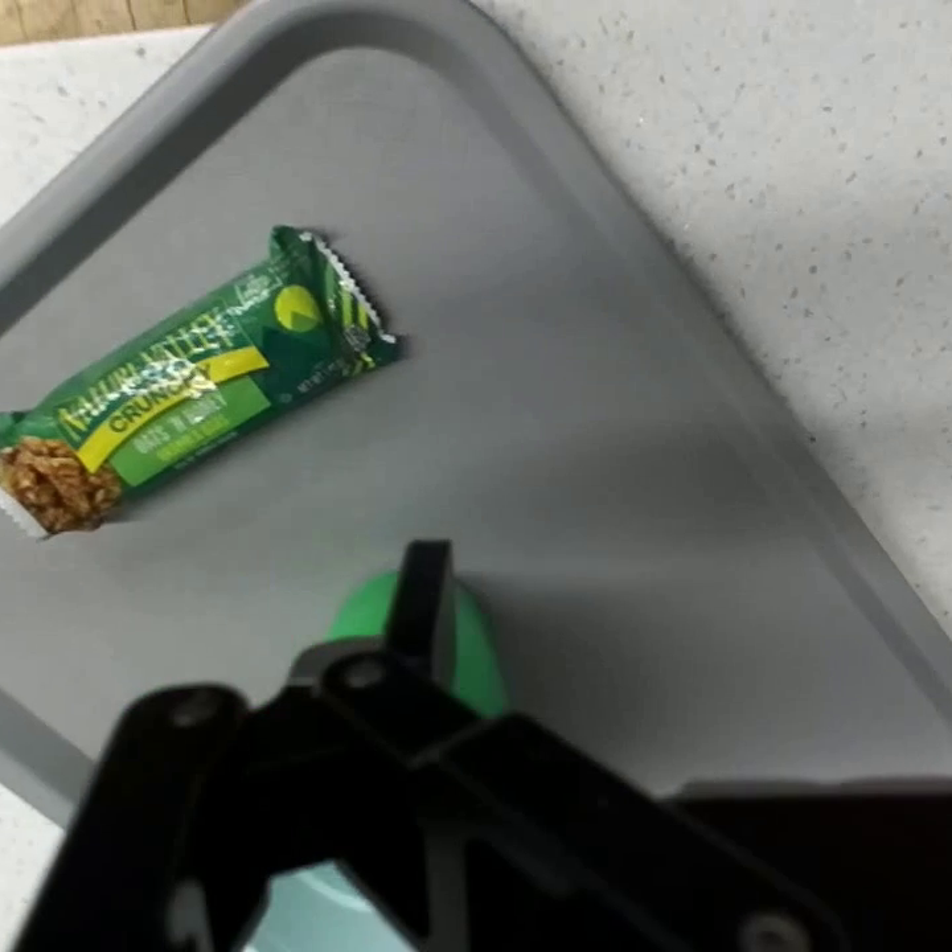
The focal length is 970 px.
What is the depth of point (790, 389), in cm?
33.6
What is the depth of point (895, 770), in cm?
39.9
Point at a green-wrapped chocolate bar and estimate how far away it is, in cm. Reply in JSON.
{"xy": [279, 335], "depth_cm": 29.9}
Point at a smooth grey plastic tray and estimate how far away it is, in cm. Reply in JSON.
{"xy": [579, 440], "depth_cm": 33.7}
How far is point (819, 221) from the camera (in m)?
0.31
